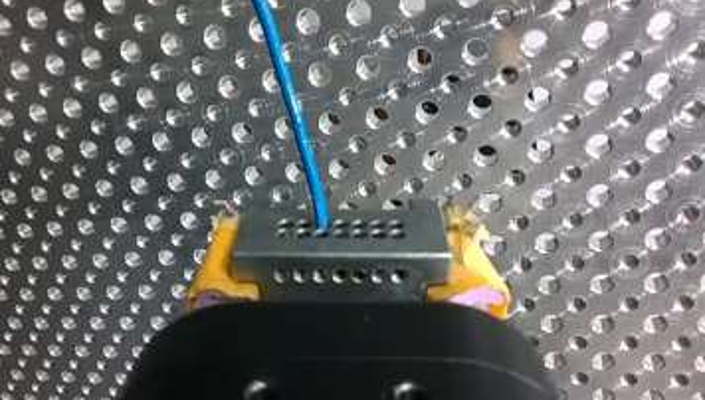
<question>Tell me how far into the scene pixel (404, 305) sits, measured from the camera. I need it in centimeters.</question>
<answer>roughly 8.7 cm</answer>
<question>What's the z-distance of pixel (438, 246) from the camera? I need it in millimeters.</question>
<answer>roughly 117 mm</answer>
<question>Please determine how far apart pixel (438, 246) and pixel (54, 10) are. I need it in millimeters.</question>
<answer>roughly 215 mm</answer>
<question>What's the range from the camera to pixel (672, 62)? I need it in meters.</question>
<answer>roughly 0.203 m</answer>
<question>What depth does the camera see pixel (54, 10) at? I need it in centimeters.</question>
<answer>roughly 25.0 cm</answer>
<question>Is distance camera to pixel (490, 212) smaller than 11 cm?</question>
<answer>no</answer>
